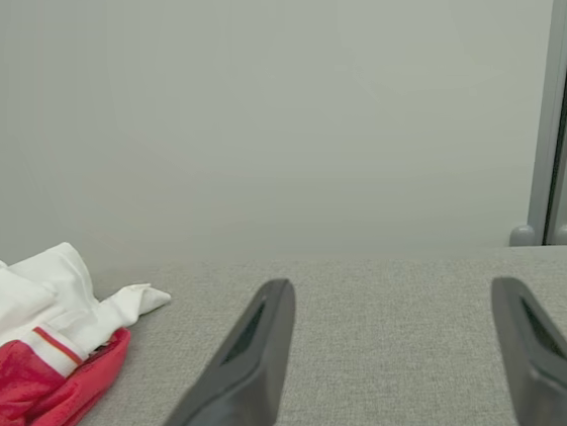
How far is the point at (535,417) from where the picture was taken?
It's 7.1 cm away.
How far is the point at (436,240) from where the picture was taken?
It's 77.1 cm away.
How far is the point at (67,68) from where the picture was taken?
It's 78.8 cm away.
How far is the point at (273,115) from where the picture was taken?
It's 75.6 cm away.
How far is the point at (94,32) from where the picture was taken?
It's 75.9 cm away.
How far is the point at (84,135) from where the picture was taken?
It's 82.6 cm away.
